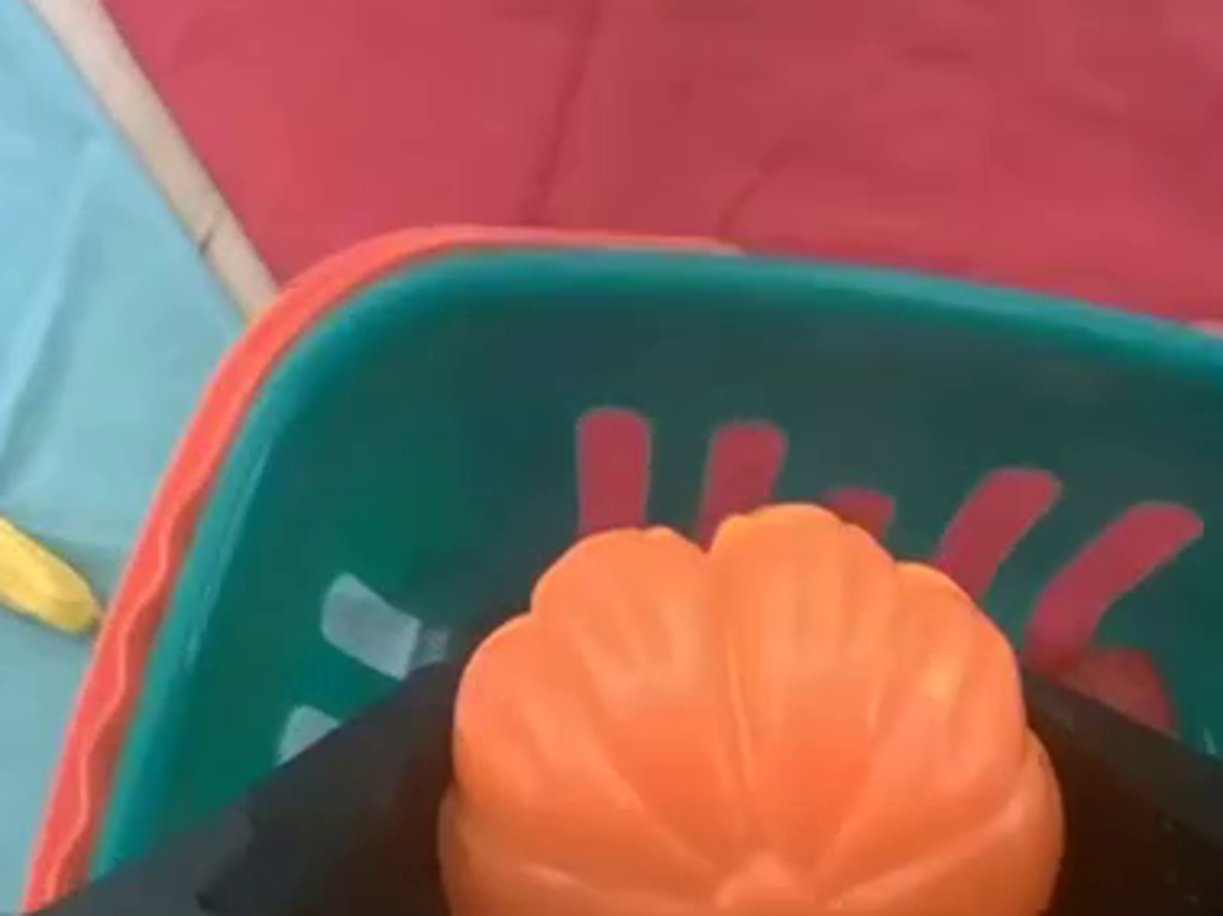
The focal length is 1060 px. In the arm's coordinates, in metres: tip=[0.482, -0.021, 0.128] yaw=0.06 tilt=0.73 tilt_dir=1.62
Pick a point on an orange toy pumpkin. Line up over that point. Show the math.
Orange toy pumpkin: at (729, 810)
Spot straight below the gripper: (708, 734)
Offset right in the picture ≈ -0.003 m
Offset up in the picture ≈ -0.013 m
Picture right, in the arm's axes = (cos(yaw), sin(yaw)) = (cos(0.06), sin(0.06)) = (0.998, 0.060)
Picture up, in the arm's axes = (-sin(yaw), cos(yaw)) = (-0.060, 0.998)
Move = offset right * picture right + offset up * picture up = -0.003 * (0.998, 0.060) + (-0.013) * (-0.060, 0.998) = (-0.002, -0.013) m
Goal = tip + move = (0.482, -0.021) + (-0.002, -0.013) = (0.480, -0.034) m
Distance to move = sqrt((-0.002)^2 + (-0.013)^2) = 0.013 m
Already lined up (within 0.02 m)? 0.013 < 0.02, so yes
